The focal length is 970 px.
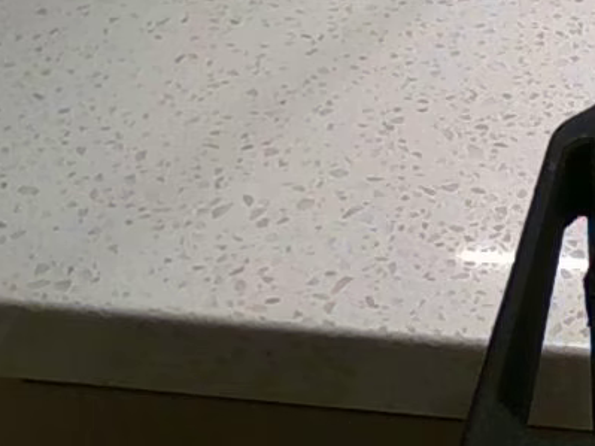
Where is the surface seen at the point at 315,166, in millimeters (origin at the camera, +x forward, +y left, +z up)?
(341, -7, 19)

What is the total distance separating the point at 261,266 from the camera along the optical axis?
0.311 metres

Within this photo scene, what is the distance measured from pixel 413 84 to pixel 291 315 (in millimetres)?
117

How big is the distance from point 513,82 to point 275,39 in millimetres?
100

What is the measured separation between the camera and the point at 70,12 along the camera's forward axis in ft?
1.422

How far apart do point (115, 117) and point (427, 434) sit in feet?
0.531

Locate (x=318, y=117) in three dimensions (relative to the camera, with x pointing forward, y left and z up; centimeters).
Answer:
(36.0, -0.9, 3.8)

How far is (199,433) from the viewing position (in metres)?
0.358

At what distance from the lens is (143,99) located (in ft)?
1.256

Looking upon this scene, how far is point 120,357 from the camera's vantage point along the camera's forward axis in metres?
0.321

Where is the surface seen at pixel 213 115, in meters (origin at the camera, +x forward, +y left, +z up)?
(0.370, 0.028, 0.039)

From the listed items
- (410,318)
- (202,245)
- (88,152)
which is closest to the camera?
(410,318)

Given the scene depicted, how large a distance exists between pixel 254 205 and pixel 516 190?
0.087 metres

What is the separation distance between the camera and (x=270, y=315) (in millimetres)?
296

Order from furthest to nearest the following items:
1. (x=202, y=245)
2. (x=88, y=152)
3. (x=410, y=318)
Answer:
(x=88, y=152) → (x=202, y=245) → (x=410, y=318)

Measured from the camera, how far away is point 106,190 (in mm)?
348

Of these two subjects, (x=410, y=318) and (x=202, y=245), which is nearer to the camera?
(x=410, y=318)

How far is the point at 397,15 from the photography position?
0.405 metres

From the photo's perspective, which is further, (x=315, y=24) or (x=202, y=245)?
(x=315, y=24)

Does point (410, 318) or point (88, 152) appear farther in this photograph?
point (88, 152)

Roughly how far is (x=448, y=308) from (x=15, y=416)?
0.599 feet

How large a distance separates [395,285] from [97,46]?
18.1 centimetres

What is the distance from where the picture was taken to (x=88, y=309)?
0.312 metres
